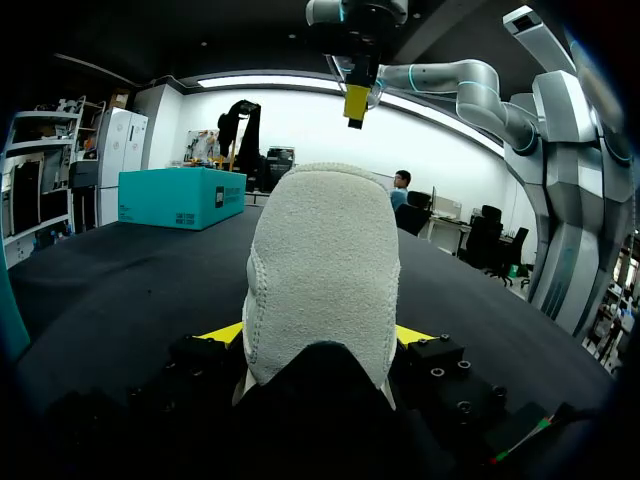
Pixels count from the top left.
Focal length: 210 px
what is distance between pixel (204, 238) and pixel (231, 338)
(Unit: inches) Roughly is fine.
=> Somewhere around 13 inches.
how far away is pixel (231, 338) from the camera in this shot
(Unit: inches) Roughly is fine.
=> 4 inches from the camera.
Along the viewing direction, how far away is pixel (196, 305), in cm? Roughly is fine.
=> Approximately 17 centimetres.
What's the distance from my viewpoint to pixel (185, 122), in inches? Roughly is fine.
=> 106 inches from the camera.
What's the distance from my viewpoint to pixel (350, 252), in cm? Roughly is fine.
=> 9 centimetres, roughly.
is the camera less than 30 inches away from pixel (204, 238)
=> Yes.
